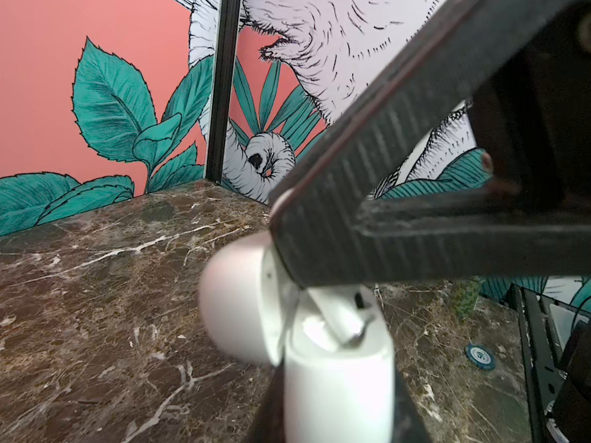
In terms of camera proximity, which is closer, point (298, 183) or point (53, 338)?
point (298, 183)

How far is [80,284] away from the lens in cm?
48.2

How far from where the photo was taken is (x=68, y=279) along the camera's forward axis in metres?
0.486

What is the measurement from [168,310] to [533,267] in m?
0.460

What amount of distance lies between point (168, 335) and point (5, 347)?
0.146 m

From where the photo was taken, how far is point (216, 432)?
13.50 inches

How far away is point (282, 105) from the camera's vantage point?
0.784 m

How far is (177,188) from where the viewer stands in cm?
78.0

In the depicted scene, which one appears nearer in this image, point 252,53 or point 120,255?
point 120,255

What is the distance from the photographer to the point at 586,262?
0.058 m

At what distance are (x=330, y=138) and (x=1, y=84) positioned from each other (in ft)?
2.071

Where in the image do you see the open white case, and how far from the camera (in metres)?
(332, 391), 0.060 metres

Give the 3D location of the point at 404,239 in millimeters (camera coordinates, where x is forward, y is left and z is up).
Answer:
(62, -20, -3)

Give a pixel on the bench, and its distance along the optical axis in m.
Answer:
(13, 332), 0.407 m

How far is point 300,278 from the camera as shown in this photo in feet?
0.216

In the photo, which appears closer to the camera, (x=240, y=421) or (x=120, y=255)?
(x=240, y=421)

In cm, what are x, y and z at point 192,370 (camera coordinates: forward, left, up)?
(39.4, 10.4, -14.2)

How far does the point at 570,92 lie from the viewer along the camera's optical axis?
0.187 feet

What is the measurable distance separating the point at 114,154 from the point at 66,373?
1.404ft
